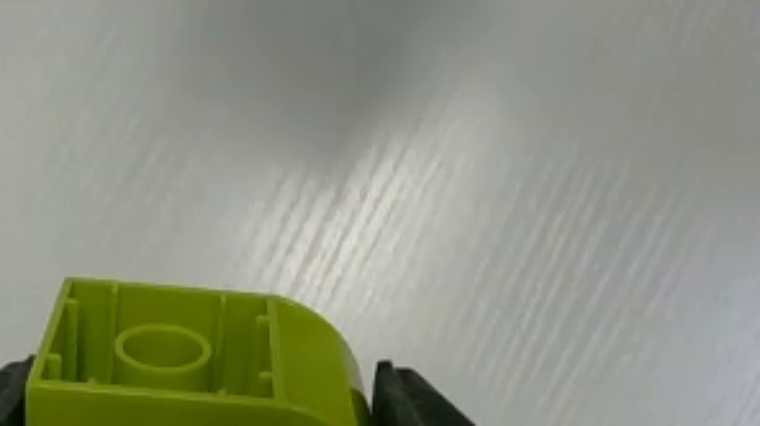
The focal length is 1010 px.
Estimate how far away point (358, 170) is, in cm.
28.2
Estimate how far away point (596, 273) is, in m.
0.275
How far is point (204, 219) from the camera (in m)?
0.283
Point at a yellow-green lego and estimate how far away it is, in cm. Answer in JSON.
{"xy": [201, 411], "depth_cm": 12.3}
